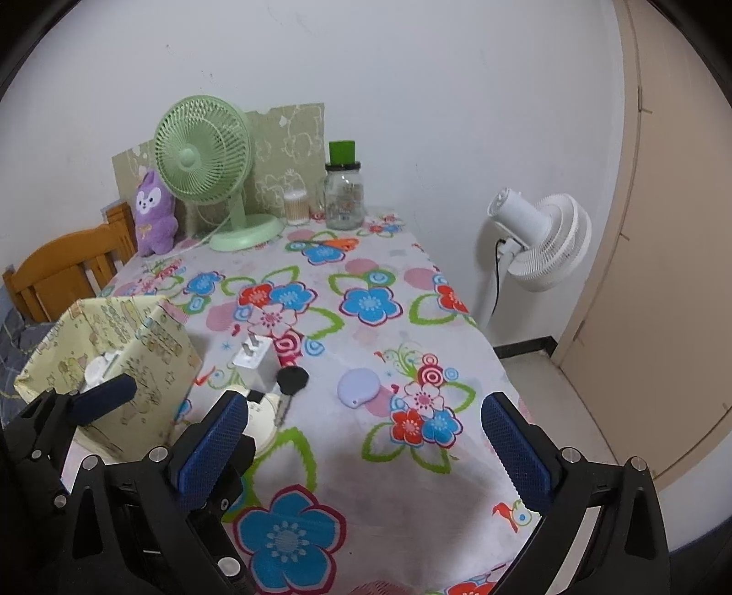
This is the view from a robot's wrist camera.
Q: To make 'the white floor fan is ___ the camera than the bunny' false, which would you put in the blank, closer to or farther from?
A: closer to
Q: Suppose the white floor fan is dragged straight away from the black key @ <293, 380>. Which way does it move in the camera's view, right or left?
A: right
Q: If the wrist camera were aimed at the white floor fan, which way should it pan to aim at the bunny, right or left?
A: left
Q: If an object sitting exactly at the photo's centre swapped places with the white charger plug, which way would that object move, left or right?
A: left
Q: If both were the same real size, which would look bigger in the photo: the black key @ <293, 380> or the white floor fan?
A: the black key
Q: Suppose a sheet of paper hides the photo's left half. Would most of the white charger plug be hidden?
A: yes
